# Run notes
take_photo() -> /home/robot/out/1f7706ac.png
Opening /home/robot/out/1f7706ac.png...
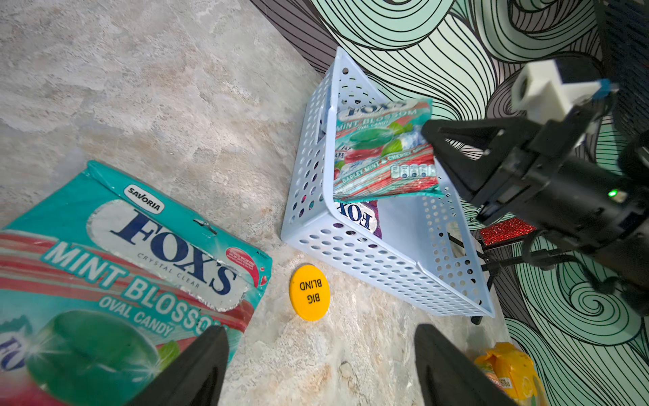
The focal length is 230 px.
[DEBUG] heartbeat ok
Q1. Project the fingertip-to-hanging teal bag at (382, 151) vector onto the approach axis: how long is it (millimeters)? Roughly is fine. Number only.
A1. 180

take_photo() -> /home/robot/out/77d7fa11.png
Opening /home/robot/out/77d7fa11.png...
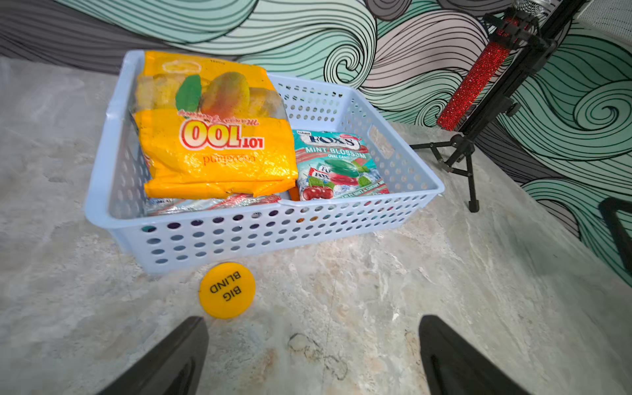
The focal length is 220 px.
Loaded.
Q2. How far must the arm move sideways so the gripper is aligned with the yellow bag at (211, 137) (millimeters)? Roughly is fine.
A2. left 89

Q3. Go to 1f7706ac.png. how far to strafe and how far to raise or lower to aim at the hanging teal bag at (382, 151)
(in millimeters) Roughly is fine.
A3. right 67 / up 28

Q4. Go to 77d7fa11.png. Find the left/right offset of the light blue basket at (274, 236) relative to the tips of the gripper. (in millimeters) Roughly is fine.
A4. left 38

